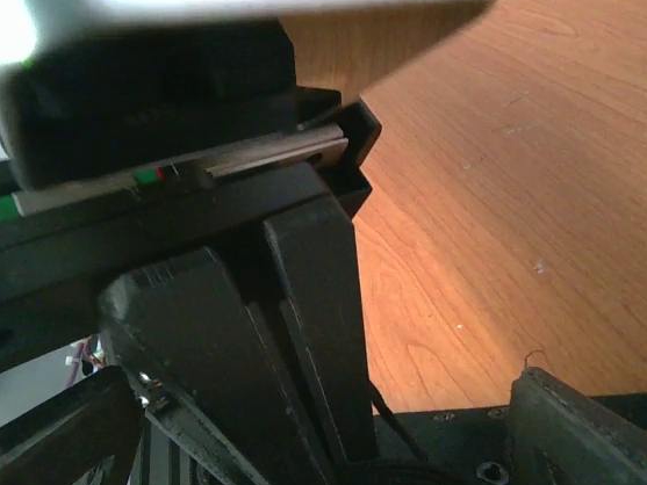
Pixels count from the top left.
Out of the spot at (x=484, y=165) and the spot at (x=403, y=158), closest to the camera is the spot at (x=484, y=165).
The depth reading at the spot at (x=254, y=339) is 7.9cm.
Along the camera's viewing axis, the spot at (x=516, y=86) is 31.2cm out.
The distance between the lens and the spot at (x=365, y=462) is 8.4cm.
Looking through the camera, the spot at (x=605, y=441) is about 6.3cm away.
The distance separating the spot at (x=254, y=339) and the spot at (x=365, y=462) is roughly 3.1cm.
